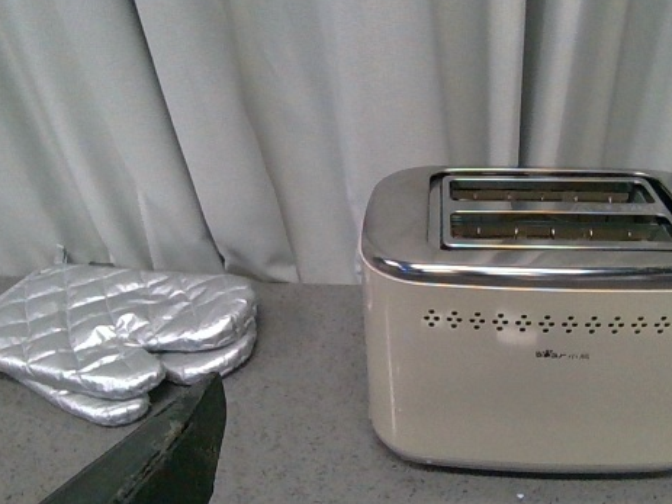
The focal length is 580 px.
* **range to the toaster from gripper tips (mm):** 240
